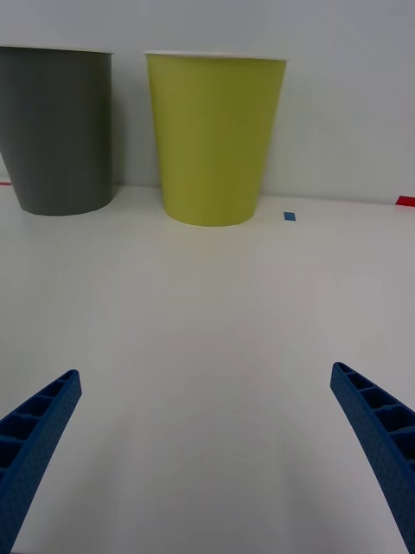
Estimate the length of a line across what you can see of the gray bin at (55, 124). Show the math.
Actual size ≈ 23.1 cm
Edges: (55, 49), (55, 215)
Apparent size = 215 - 49 = 166 px
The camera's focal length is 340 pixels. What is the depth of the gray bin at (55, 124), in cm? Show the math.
Depth = focal length · actual size / apparent size = 340 · 23.1 / 166 = 47.3 cm
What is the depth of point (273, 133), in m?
0.63
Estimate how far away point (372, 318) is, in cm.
35.8
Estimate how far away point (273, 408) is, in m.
0.26
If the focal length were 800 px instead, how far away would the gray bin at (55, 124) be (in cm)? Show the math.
Depth = focal length · actual size / apparent size = 800 · 23.1 / 166 = 111.3 cm
